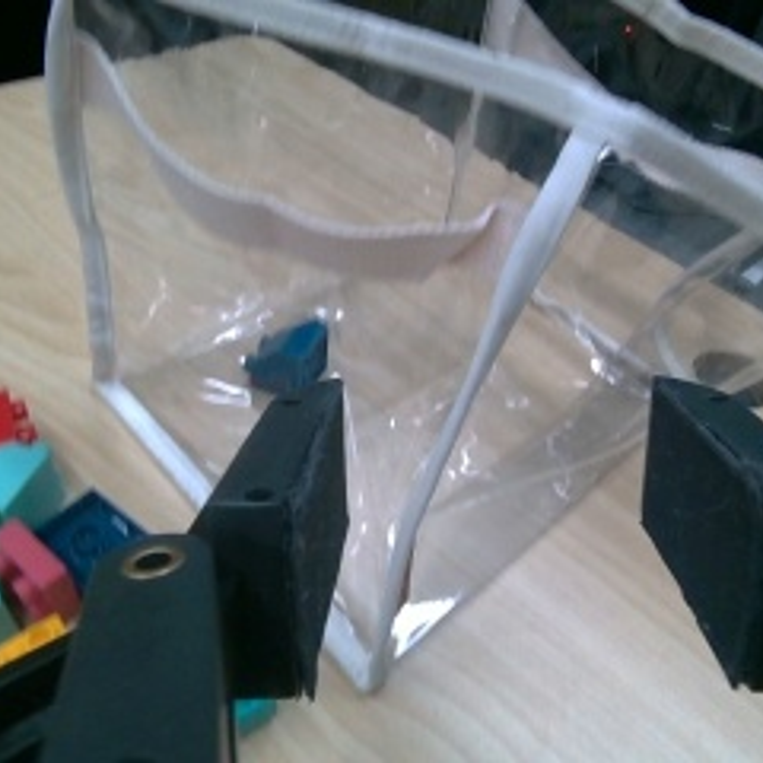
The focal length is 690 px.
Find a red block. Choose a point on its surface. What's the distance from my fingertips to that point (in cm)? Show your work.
Where the fingertips would meet: pixel (495, 422), depth ≈ 11.2 cm
Red block: pixel (33, 577), depth ≈ 23.8 cm
Forward = object depth - fingertip depth = 23.8 - 11.2 = 12.6 cm
Right of the fingertips ≈ -15.0 cm
Down from the fingertips ≈ 6.1 cm
Total distance = √(forward² + right² + down²) = √(12.6² + (-15.0)² + 6.1²) = 20.5 cm
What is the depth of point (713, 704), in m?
0.277
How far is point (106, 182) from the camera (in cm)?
26.9
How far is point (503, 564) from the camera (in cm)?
30.7
